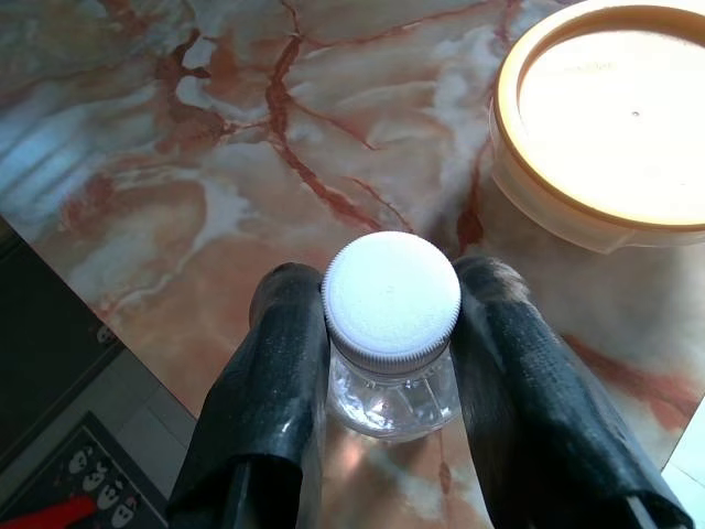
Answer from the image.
From where this photo was taken, how far away is the spot at pixel (347, 331)? Report lengths in mm. Roughly is fine.

Roughly 84 mm from the viewpoint.

Which one is less deep in the scene, the spot at pixel (331, 460) or the spot at pixel (412, 60)?

That's the spot at pixel (331, 460).

How far does the spot at pixel (593, 72) lie from the point of view of this shot? Report lengths in mm. Roughly is fine.

The spot at pixel (593, 72) sits about 209 mm away.

Which sits in front relative to the camera, the spot at pixel (539, 271) or the spot at pixel (116, 148)?

The closer one is the spot at pixel (539, 271).

